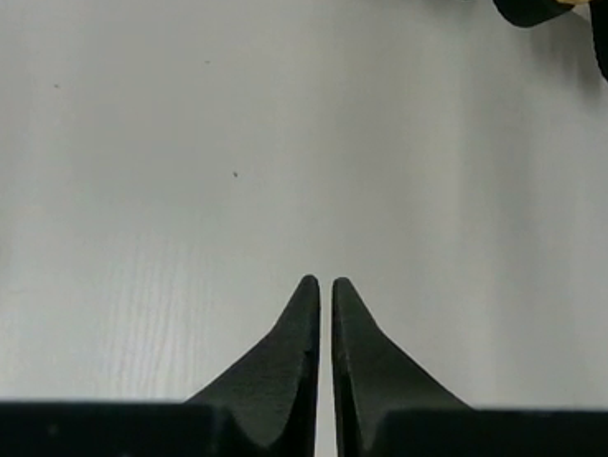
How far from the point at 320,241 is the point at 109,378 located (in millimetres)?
156

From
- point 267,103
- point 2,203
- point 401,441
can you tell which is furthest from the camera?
point 267,103

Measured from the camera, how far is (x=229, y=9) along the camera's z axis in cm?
39.2

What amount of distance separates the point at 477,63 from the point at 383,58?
108 millimetres

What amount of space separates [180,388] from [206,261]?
7.2 cm

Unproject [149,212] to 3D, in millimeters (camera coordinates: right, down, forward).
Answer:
(-85, -9, 360)

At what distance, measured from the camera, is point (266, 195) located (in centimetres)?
40.4

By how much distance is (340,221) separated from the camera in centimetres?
43.9

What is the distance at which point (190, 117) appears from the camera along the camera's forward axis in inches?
14.76

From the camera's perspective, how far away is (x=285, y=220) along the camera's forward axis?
413 millimetres

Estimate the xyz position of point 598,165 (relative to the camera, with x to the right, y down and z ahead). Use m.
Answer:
(0.301, -0.064, 0.641)

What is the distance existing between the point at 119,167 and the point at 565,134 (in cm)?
43.7

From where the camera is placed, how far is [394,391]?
0.081 meters

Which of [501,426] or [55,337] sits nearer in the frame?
[501,426]

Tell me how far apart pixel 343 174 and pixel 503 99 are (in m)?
0.195

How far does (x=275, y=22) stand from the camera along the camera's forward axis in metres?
0.411

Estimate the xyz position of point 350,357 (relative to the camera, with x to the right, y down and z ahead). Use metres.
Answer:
(0.007, 0.019, 0.094)

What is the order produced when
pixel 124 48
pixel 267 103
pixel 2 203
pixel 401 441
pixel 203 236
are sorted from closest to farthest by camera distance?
pixel 401 441 → pixel 2 203 → pixel 124 48 → pixel 203 236 → pixel 267 103

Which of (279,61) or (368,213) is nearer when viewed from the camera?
(279,61)

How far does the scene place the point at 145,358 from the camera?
1.172 ft

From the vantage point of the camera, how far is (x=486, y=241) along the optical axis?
532mm

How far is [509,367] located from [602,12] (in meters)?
0.302

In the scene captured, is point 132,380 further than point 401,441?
Yes
